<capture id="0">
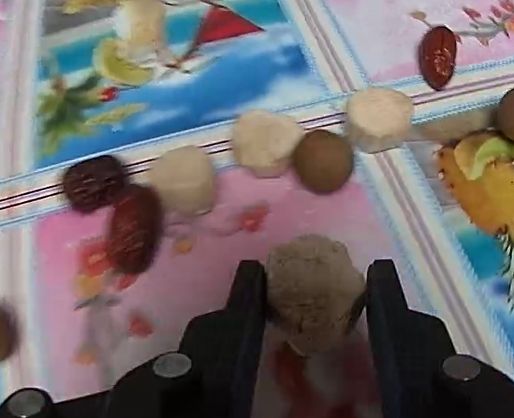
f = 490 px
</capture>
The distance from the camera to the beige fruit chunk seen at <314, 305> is 11.1 centimeters.
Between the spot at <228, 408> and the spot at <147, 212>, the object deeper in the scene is the spot at <147, 212>.
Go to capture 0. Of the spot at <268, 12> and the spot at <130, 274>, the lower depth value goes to the spot at <130, 274>.
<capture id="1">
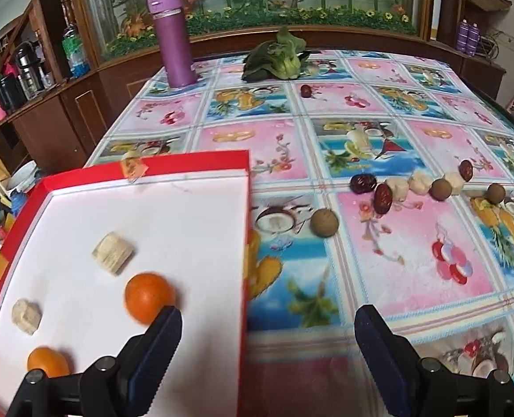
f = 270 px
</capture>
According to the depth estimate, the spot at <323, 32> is 111.6 centimeters from the camera.
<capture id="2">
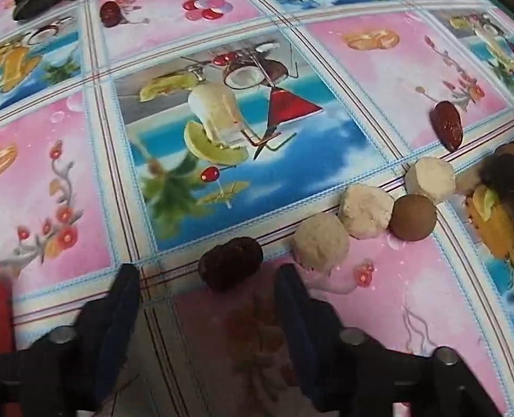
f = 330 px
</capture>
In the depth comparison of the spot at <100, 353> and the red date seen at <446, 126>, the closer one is the spot at <100, 353>.
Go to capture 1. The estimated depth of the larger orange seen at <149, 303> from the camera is 14.1 centimeters.
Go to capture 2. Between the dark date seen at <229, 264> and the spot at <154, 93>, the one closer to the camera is the dark date seen at <229, 264>.
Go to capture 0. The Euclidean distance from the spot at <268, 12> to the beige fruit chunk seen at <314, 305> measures 16.1 centimeters.
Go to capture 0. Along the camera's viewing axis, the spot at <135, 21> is 22.2 centimeters out.
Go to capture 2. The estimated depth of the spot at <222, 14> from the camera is 23.2 centimeters.
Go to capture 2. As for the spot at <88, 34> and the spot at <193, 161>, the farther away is the spot at <88, 34>.
